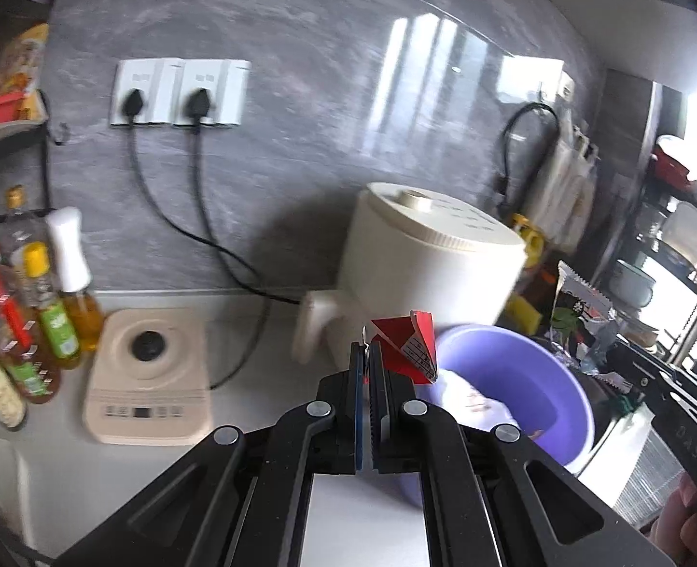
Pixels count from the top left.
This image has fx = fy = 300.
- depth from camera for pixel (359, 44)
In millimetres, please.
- 307 mm
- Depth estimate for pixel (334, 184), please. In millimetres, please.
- 420 mm
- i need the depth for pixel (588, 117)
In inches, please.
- 20.1 in
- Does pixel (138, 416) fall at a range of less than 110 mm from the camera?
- Nope
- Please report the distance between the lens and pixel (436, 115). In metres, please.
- 0.408 m
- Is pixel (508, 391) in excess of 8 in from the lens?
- Yep
